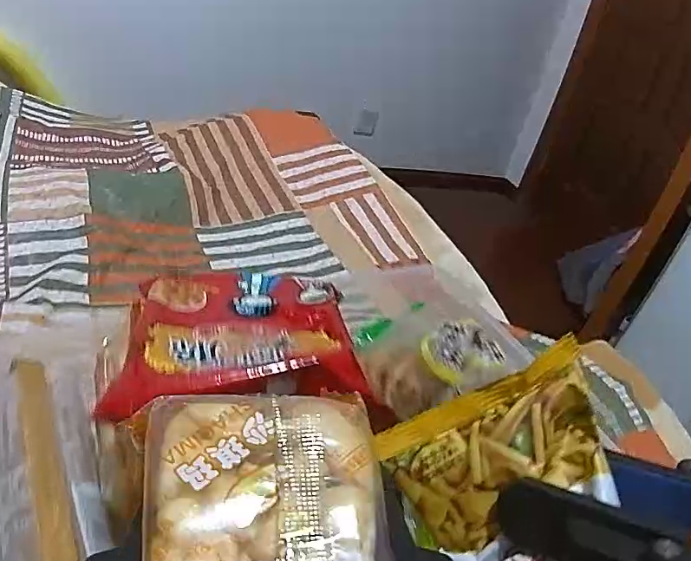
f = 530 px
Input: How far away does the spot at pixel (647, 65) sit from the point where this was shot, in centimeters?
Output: 167.2 centimeters.
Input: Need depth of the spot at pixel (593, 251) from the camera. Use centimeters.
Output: 170.4 centimeters.
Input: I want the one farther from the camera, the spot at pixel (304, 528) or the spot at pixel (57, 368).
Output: The spot at pixel (57, 368).
